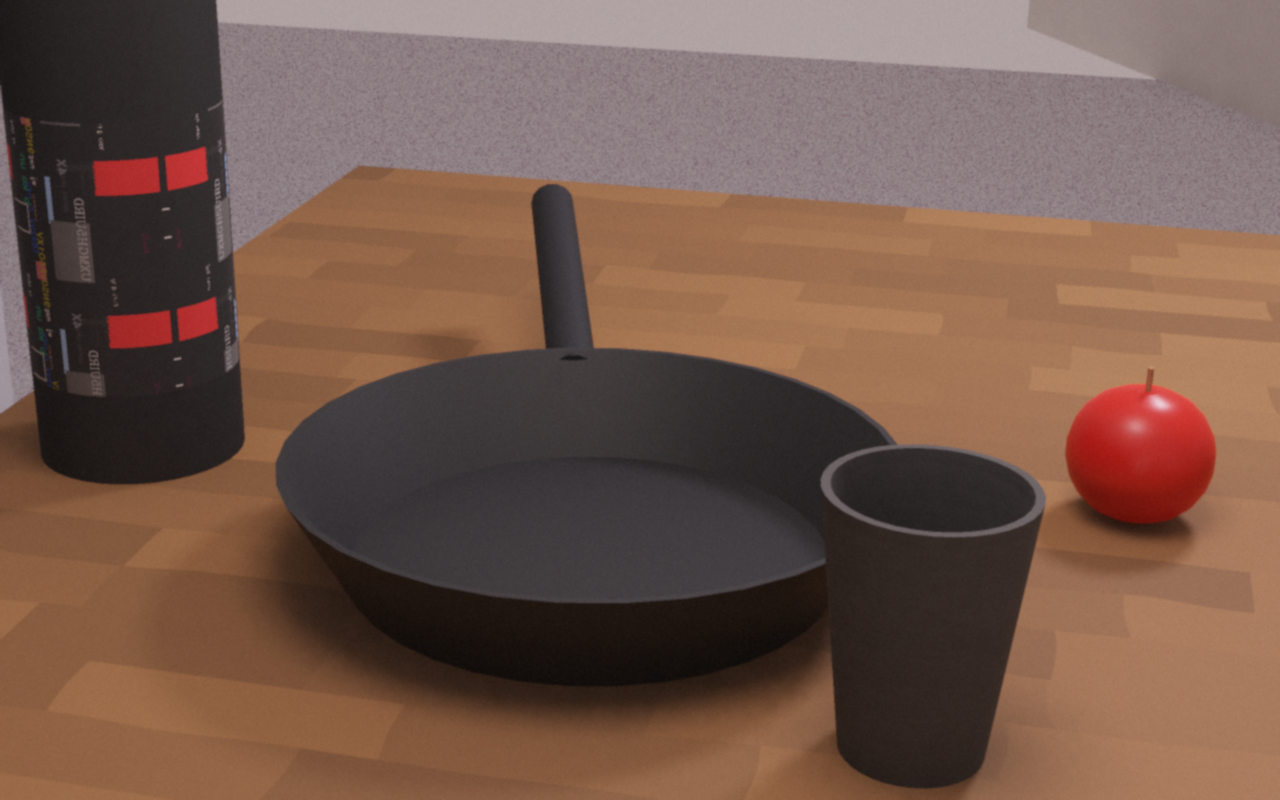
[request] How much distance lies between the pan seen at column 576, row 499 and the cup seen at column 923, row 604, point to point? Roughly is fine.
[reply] About 246 millimeters, straight-line.
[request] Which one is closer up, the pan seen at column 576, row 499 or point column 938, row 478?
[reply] Point column 938, row 478 is the nearer one.
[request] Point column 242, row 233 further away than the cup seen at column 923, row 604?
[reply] Yep.
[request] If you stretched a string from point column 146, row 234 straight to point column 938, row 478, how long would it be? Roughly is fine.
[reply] My estimate is 343 millimeters.
